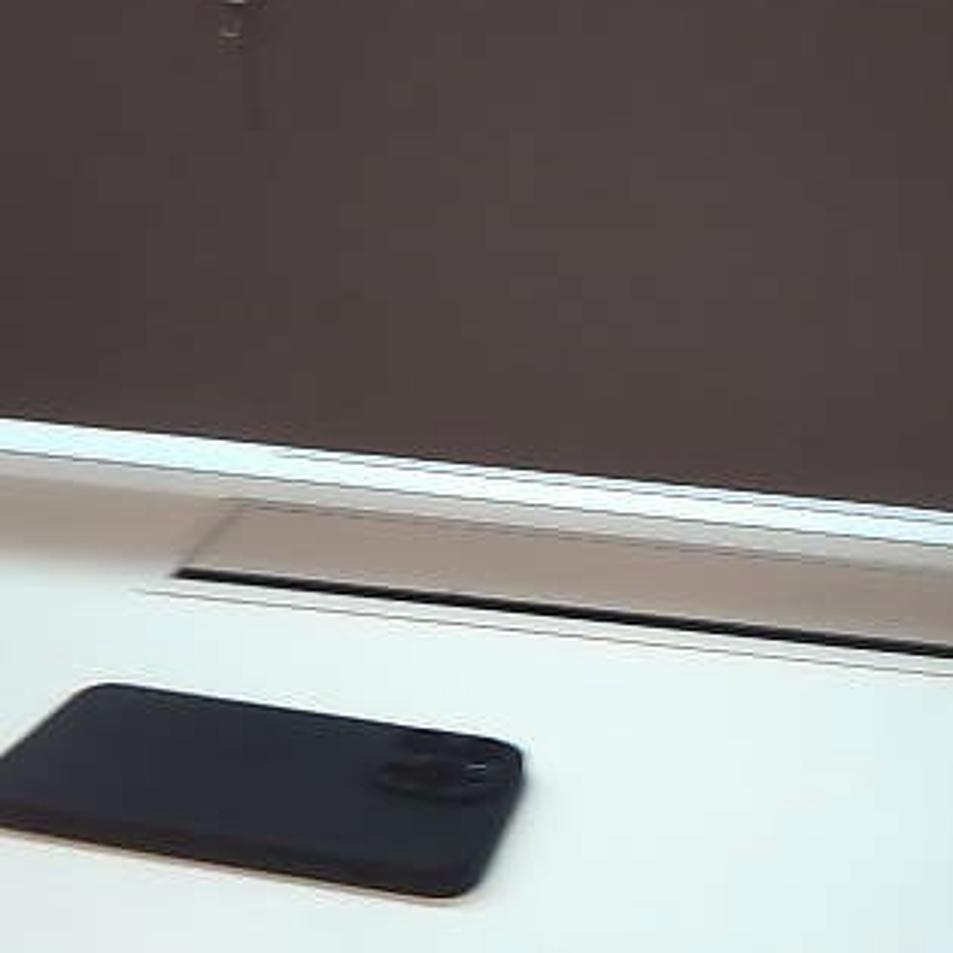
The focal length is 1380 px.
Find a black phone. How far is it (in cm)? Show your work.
Location: (365, 802)
Opposite edges: (8, 752), (504, 823)
Size in the image = sqrt((504 - 8)^2 + (823 - 752)^2) = 501 px
True size ≈ 16.4 cm
Distance = focal length * true size / size in the image = 1380 * 16.4 / 501 = 45.2 cm
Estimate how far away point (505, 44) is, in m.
0.629
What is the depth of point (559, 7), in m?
0.622
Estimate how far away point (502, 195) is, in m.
0.655
